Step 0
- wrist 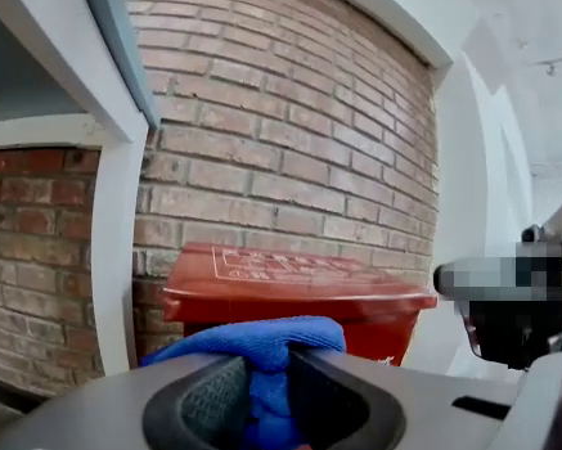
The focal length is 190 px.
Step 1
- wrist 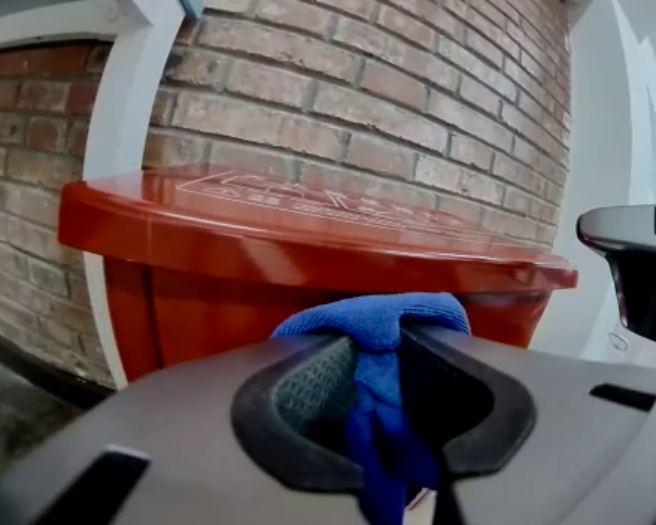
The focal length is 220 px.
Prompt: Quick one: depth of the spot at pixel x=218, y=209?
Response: 9.3 cm

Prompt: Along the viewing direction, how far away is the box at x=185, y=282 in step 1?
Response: 9.2 cm

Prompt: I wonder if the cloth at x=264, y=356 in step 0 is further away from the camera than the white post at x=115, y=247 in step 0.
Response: No

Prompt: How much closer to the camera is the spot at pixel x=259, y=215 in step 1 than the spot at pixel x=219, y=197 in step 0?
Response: 25.9 cm

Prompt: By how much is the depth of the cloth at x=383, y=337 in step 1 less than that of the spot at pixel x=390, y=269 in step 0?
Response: 45.8 cm

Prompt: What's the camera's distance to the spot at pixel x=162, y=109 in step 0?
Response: 31.2 cm

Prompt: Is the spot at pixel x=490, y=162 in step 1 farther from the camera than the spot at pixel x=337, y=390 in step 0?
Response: Yes

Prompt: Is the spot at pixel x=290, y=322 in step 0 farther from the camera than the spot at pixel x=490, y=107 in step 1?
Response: No

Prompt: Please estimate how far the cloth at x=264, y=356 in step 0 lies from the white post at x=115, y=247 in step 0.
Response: 27.3 cm

